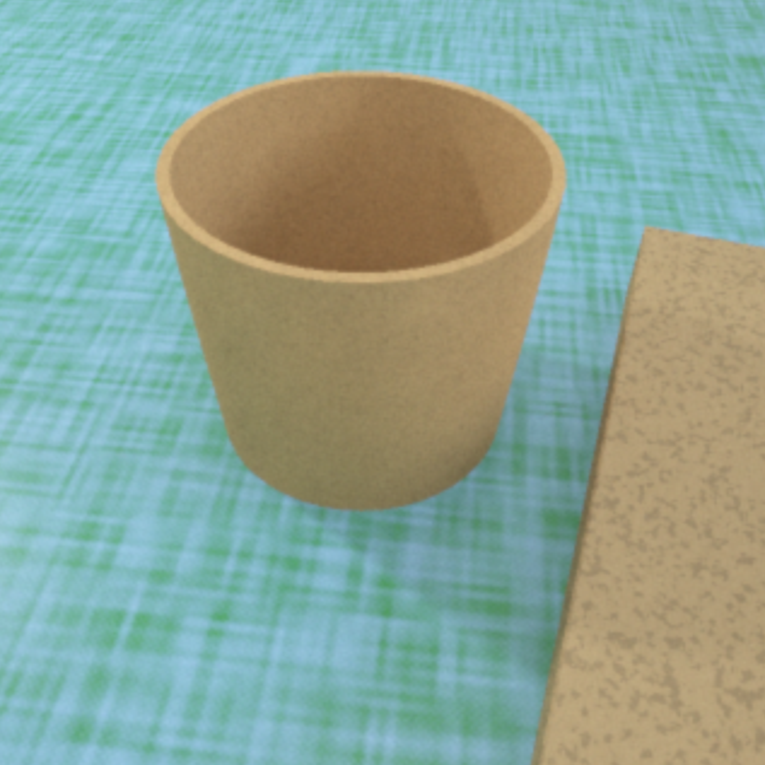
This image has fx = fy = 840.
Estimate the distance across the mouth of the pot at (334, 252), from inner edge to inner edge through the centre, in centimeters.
10.1 centimeters.
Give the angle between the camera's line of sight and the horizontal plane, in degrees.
44 degrees.
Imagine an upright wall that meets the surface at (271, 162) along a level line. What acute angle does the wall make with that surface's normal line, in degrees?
86 degrees.
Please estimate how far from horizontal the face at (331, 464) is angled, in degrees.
85 degrees.
